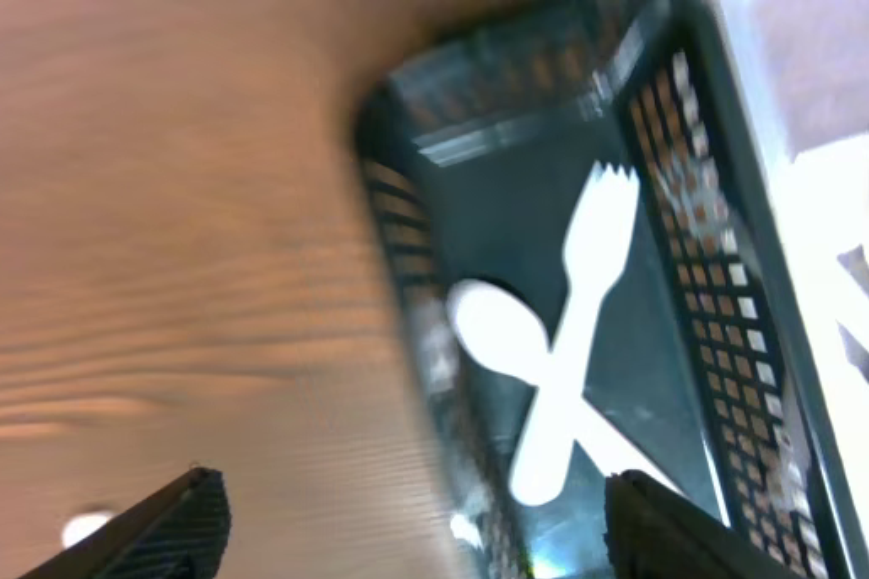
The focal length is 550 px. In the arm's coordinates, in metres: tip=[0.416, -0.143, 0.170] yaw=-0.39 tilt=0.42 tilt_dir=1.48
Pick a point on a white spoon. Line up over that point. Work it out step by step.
White spoon: pixel (498, 328)
Going straight down, the gripper lands at: (444, 375)
Error right in the image: about 0.022 m
Error up in the image: about 0.012 m
Image right, in the arm's axes = (cos(yaw), sin(yaw)) = (cos(-0.39), sin(-0.39)) = (0.925, -0.380)
Image up, in the arm's axes = (-sin(yaw), cos(yaw)) = (0.380, 0.925)
Move = error right * image right + error up * image up = 0.022 * (0.925, -0.380) + 0.012 * (0.380, 0.925) = (0.025, 0.003) m
New position = tip + move = (0.416, -0.143) + (0.025, 0.003) = (0.441, -0.140) m
Distance to move = sqrt(0.025^2 + 0.003^2) = 0.025 m
Lined up to begin with (within 0.02 m)? 0.025 >= 0.02, so no
